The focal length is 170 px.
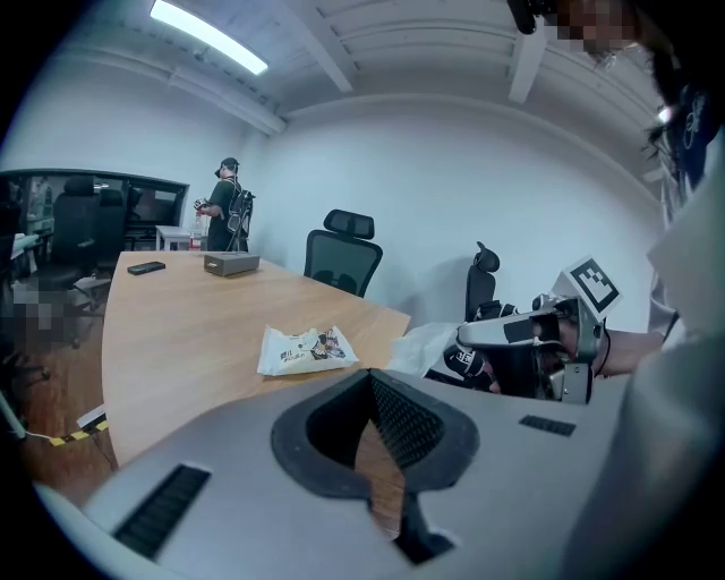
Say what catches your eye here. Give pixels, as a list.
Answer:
- long ceiling light strip (210,37)
- dark glass partition (155,205)

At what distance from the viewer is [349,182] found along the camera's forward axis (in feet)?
5.127

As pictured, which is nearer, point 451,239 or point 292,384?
point 292,384

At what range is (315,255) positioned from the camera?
1.149m

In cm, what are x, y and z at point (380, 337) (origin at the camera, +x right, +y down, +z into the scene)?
(4.1, 13.8, 46.6)

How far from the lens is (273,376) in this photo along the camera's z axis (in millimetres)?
237

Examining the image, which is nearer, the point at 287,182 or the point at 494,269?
the point at 494,269

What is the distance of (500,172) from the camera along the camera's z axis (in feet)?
3.440

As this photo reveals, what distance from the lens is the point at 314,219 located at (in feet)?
5.768

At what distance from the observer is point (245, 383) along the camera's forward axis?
204 mm

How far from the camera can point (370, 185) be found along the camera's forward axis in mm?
1484

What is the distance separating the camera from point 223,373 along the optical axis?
20.2cm

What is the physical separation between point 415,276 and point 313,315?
3.655ft

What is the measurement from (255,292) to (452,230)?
55.48 inches

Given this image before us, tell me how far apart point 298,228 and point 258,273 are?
132.0 centimetres

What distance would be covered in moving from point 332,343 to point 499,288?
1.432 metres

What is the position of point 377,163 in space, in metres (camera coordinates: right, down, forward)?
(0.120, -1.200, 1.434)

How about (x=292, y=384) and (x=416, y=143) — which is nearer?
(x=292, y=384)
